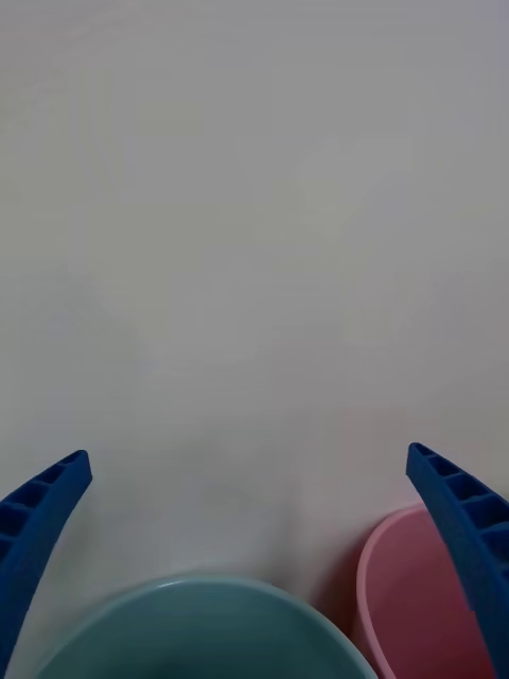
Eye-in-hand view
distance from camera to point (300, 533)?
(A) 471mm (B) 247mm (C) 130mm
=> B
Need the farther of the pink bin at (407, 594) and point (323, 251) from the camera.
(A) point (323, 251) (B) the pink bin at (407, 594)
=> B
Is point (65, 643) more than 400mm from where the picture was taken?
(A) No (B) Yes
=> A
